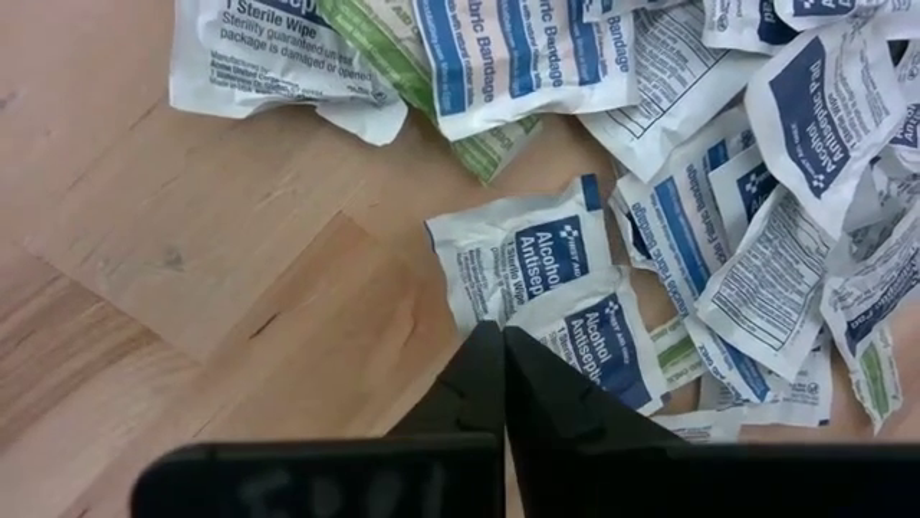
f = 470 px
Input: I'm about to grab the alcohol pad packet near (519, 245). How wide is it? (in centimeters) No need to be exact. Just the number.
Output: 3
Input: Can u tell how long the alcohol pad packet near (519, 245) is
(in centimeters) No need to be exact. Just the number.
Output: 4
